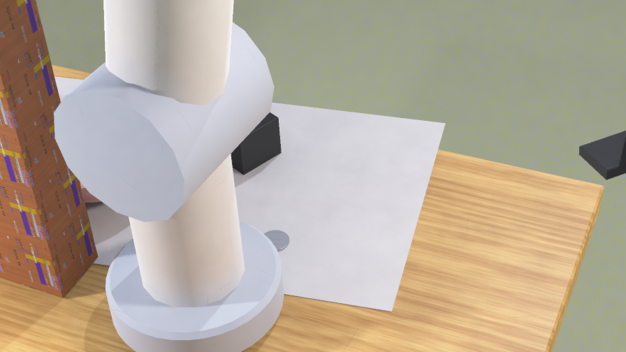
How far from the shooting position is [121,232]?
917 mm

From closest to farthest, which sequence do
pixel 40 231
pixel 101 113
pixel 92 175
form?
pixel 101 113 < pixel 92 175 < pixel 40 231

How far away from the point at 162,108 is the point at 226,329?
19.5cm

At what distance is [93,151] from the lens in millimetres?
703

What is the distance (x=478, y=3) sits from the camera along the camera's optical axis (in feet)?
9.084

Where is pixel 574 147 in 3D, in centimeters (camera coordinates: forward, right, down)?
(229.8, 55.9, -6.2)

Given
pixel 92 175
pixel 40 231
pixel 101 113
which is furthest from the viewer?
pixel 40 231

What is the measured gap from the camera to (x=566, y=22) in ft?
8.798

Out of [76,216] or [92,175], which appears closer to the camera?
[92,175]

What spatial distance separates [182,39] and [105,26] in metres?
0.061

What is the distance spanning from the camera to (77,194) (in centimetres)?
84.4

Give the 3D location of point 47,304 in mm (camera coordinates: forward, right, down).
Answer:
(857, -211, 102)

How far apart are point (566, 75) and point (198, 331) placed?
188.5 cm

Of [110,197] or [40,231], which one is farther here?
[40,231]

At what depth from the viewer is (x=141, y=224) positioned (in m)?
0.756

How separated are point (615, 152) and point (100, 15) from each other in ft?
7.965

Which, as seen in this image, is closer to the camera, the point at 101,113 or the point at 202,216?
the point at 101,113

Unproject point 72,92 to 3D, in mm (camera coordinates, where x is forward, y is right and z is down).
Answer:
(680, -152, -53)

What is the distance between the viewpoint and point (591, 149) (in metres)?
0.529

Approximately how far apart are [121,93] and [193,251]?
0.487 feet

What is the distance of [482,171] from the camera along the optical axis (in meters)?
0.959

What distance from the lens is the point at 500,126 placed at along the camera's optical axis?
2.365m

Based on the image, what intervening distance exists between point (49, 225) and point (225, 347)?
0.164 m
